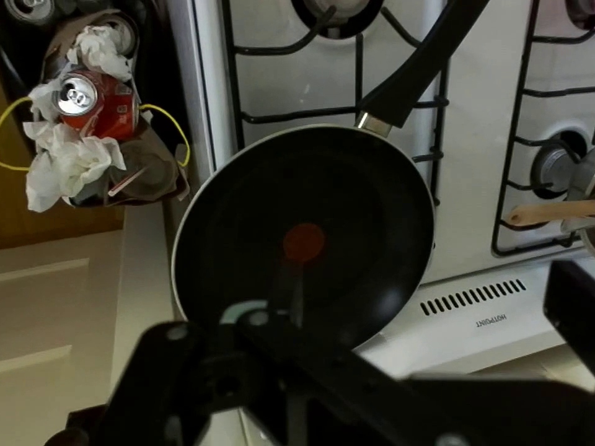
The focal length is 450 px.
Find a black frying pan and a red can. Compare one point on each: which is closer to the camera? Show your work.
Black frying pan: at (306, 230), depth ≈ 47.9 cm
Red can: at (94, 98), depth ≈ 57.8 cm
Depths: 47.9 < 57.8
Closer to the camera: black frying pan
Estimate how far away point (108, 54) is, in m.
0.597
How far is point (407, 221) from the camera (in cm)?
49.8
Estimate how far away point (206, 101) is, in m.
0.431
